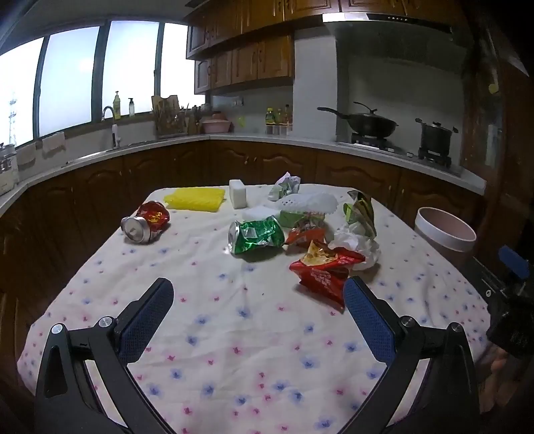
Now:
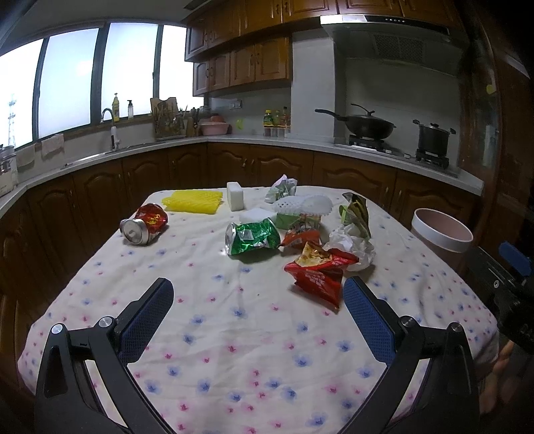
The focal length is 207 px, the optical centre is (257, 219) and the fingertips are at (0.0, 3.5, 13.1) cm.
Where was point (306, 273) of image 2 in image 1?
[311, 272]
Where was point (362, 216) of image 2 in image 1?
[367, 214]
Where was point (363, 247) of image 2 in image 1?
[369, 245]
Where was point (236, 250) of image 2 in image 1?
[240, 249]
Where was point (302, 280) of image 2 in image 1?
[307, 279]
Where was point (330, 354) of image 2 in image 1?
[338, 355]
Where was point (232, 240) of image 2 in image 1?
[235, 239]
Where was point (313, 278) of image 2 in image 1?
[319, 277]
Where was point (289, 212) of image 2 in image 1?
[294, 210]
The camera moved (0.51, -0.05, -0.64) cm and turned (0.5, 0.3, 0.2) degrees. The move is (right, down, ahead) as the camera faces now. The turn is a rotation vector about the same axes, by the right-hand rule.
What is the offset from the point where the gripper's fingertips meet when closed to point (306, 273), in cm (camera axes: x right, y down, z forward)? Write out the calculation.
Match in image 1: (311, 272)
Lens distortion: small
With the camera's turn undone = (311, 272) rotated by (-0.5, -0.3, -0.2) degrees = (310, 274)
Parallax in x = 310 − 306 = 4 px, too small to triangulate
Depth ≈ 23.2 cm
Right of the camera ≈ 5.8 cm
Down from the camera ≈ 6.3 cm
Offset = (right, down, depth) − fingertips = (5.8, 6.3, 23.2) − (0.0, 3.5, 13.1) = (5.8, 2.8, 10.1) cm
Is that point where the fingertips would close? no
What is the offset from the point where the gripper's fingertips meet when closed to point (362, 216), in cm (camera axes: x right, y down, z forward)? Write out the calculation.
Match in image 1: (367, 214)
Lens distortion: too large to triangulate
Depth ≈ 27.0 cm
Right of the camera ≈ 15.1 cm
Down from the camera ≈ -0.5 cm
Offset = (right, down, depth) − fingertips = (15.1, -0.5, 27.0) − (0.0, 3.5, 13.1) = (15.1, -4.0, 13.9) cm
Is that point where the fingertips would close? no
